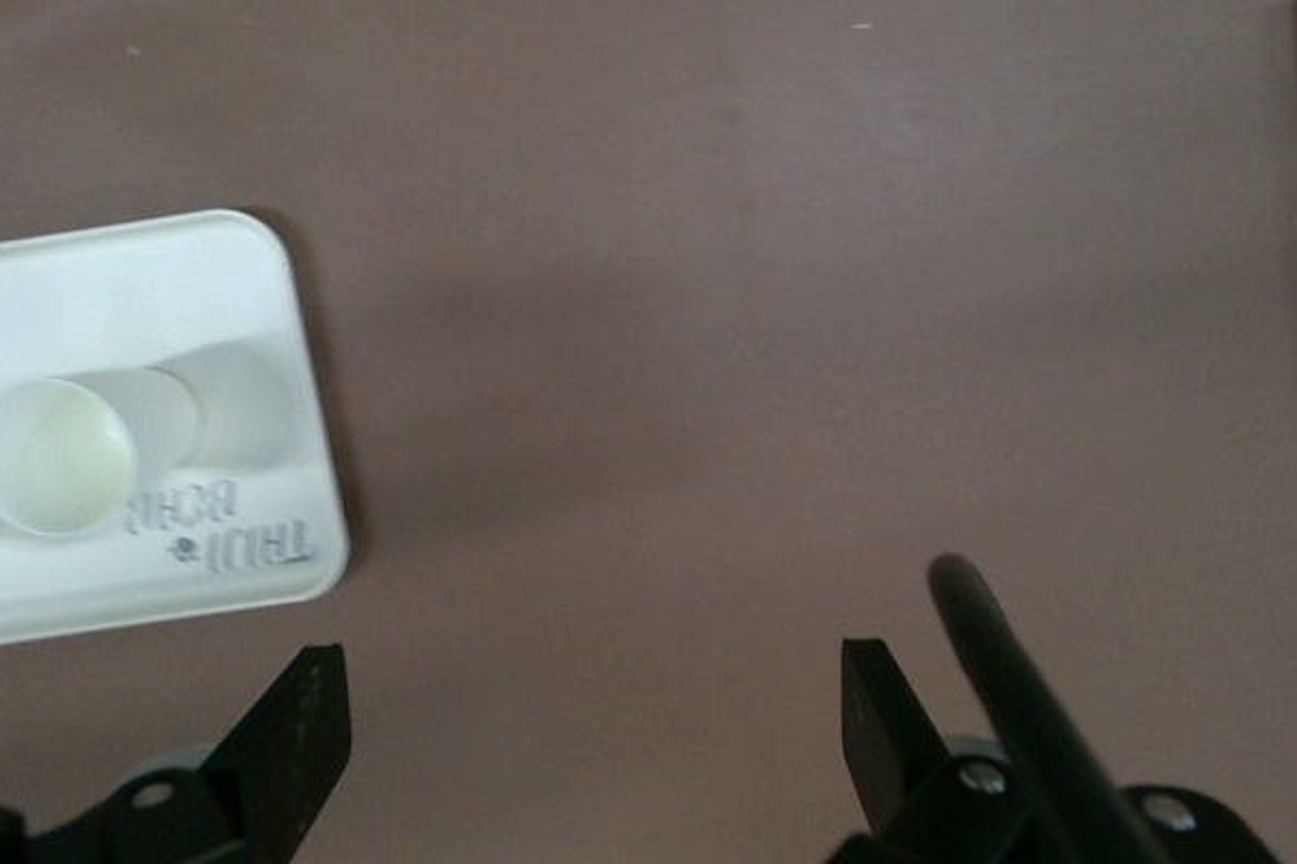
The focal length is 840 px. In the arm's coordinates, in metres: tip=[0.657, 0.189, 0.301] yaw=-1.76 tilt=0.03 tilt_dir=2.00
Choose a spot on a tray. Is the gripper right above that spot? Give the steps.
Tray: at (191, 280)
Going straight down, the gripper lands at: (635, 383)
Gap right in the picture: about -0.240 m
Gap up in the picture: about 0.062 m
Picture right, in the arm's axes = (cos(yaw), sin(yaw)) = (cos(-1.76), sin(-1.76)) = (-0.188, -0.982)
Picture up, in the arm's axes = (-sin(yaw), cos(yaw)) = (0.982, -0.188)
Move = gap right * picture right + gap up * picture up = -0.240 * (-0.188, -0.982) + 0.062 * (0.982, -0.188) = (0.106, 0.224) m
New position = tip + move = (0.657, 0.189) + (0.106, 0.224) = (0.763, 0.413) m
Distance to move = sqrt(0.106^2 + 0.224^2) = 0.248 m
Lined up (within 0.02 m)? 0.248 >= 0.02, so no
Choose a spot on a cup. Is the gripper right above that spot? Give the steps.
Cup: at (59, 453)
Going straight down, the gripper lands at: (635, 383)
Gap right in the picture: about -0.287 m
Gap up in the picture: about -0.021 m
Picture right, in the arm's axes = (cos(yaw), sin(yaw)) = (cos(-1.76), sin(-1.76)) = (-0.188, -0.982)
Picture up, in the arm's axes = (-sin(yaw), cos(yaw)) = (0.982, -0.188)
Move = gap right * picture right + gap up * picture up = -0.287 * (-0.188, -0.982) + (-0.021) * (0.982, -0.188) = (0.033, 0.286) m
New position = tip + move = (0.657, 0.189) + (0.033, 0.286) = (0.690, 0.475) m
Distance to move = sqrt(0.033^2 + 0.286^2) = 0.288 m
Lined up (within 0.02 m)? 0.288 >= 0.02, so no
